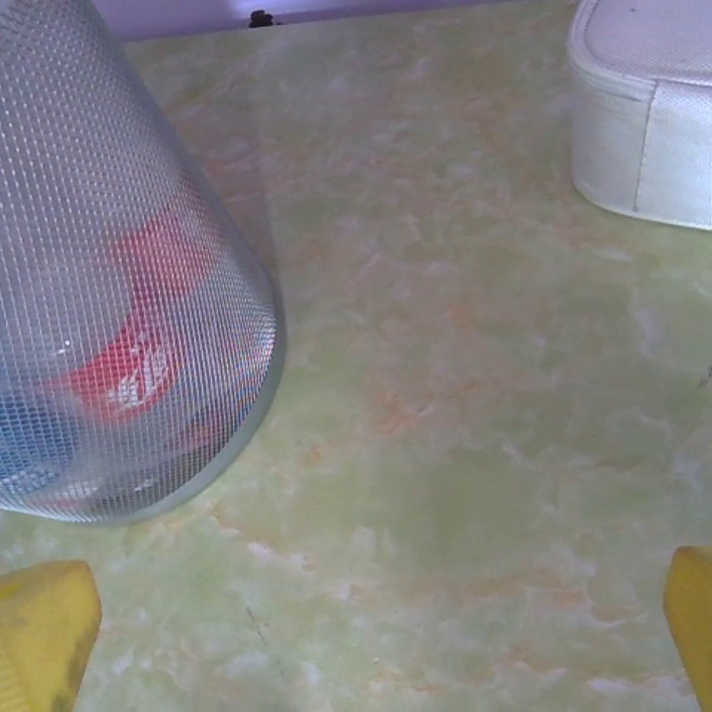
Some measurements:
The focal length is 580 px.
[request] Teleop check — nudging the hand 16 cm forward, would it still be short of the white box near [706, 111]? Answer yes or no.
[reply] Yes.
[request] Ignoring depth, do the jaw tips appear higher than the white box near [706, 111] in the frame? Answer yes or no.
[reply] No.
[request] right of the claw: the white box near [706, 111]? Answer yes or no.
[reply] Yes.
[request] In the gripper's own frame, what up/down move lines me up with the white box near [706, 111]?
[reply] 6.5 cm up.
